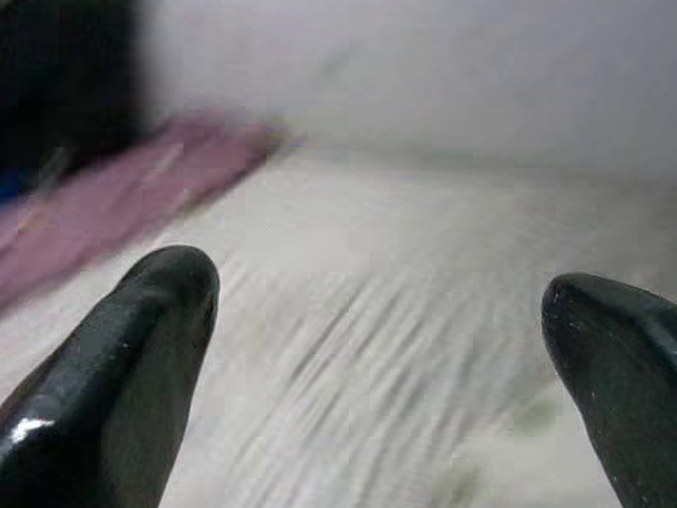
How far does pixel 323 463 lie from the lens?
0.600m

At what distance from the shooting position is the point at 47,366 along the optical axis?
6.5 cm

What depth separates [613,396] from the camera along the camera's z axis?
0.258 feet

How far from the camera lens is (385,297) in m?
0.918

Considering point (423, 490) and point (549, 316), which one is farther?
point (423, 490)

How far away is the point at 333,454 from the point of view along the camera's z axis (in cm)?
61.2

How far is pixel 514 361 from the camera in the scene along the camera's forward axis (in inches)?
29.92

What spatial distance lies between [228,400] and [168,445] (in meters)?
0.648

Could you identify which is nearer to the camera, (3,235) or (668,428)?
(668,428)

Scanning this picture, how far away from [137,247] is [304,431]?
0.652 metres

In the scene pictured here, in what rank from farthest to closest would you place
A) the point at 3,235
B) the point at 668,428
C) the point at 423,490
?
the point at 3,235 > the point at 423,490 > the point at 668,428

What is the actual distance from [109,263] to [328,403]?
601 mm

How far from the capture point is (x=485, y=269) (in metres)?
1.005

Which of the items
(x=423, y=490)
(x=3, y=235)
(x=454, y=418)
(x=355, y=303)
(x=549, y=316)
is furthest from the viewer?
(x=3, y=235)

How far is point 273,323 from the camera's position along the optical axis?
85.4cm

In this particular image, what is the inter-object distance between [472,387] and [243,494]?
330mm

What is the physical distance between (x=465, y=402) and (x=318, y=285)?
0.370m

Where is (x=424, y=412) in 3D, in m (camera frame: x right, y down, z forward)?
(0.111, 0.204, 0.670)

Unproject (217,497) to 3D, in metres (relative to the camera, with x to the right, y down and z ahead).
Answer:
(-0.129, 0.259, 0.563)

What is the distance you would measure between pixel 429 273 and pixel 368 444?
0.440 meters

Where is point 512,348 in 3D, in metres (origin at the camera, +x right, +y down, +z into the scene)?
(0.264, 0.143, 0.788)

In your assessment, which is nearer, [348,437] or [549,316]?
[549,316]

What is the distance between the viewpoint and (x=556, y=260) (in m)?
1.034
